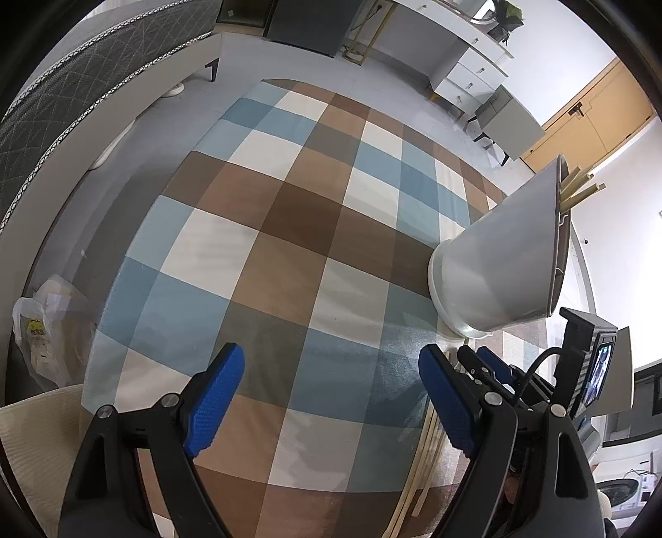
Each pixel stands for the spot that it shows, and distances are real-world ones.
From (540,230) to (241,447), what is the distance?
25.0cm

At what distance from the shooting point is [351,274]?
22.1 cm

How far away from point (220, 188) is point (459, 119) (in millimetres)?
2005

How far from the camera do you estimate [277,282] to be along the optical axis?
196 millimetres

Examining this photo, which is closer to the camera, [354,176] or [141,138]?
[354,176]

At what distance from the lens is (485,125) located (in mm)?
1226

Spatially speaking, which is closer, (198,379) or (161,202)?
(198,379)

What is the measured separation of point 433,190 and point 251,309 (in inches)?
11.09

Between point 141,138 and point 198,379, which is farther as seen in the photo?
point 141,138

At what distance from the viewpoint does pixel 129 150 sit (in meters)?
0.518

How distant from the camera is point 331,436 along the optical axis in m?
0.167

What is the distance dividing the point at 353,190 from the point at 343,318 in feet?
0.451

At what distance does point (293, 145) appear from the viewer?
0.253 metres

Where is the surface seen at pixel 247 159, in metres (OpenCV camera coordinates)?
(-0.083, -0.124, 0.226)

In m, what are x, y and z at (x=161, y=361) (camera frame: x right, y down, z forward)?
(-0.118, 0.056, 0.144)

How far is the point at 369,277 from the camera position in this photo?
0.226 m

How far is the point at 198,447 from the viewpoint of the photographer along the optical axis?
0.061 metres

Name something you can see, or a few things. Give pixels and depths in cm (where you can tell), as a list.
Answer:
- door (579,128)
- white plastic bag (37,335)
- round table (265,257): 19.9 cm
- bed (62,95)
